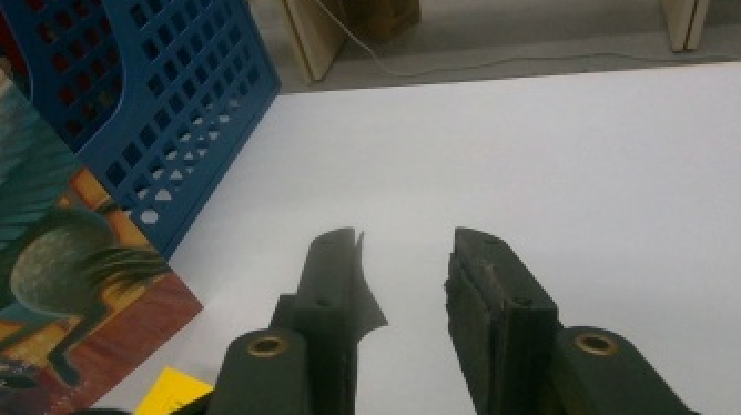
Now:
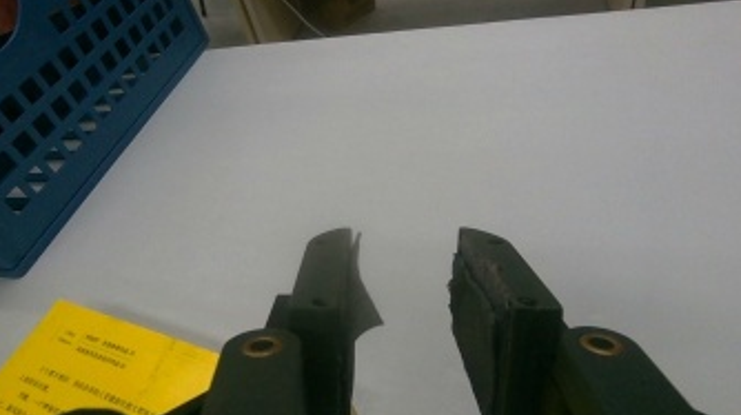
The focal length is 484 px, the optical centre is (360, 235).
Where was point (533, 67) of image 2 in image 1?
[617, 127]
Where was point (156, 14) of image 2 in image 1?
[236, 66]
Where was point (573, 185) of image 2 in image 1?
[670, 264]
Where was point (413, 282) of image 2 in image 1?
hidden
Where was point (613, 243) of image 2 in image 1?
[718, 333]
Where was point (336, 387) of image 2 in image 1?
on the gripper
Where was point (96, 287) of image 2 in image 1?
[193, 347]
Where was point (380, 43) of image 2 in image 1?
[454, 94]
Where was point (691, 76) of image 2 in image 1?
out of view
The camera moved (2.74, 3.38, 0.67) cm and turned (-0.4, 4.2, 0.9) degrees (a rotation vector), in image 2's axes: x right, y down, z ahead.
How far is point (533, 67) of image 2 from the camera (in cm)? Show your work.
Same point in image 1: (617, 127)
Lens distortion: small
With the camera's turn undone = (617, 127) rotated by (0.4, -4.2, -0.9) degrees = (572, 124)
Parallax in y = 124 - 67 = 57 px
Pixels from centre = 124 - 235 = -111 px
Depth = (focal length * move down - pixels from centre * move ahead) / parallax = (484 * 3.38 - (-111) * 0.67) / 57 = (1635.92 - (-74.37)) / 57 = 1710.29 / 57 = 30.0 cm
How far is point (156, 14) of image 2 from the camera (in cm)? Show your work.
Same point in image 1: (236, 66)
Lens distortion: small
With the camera's turn undone = (236, 66) rotated by (0.4, -4.2, -0.9) degrees = (194, 61)
Parallax in y = 61 - 14 = 47 px
Pixels from centre = 61 - 235 = -174 px
Depth = (focal length * move down - pixels from centre * move ahead) / parallax = (484 * 3.38 - (-174) * 0.67) / 47 = (1635.92 - (-116.58)) / 47 = 1752.5 / 47 = 37.3 cm
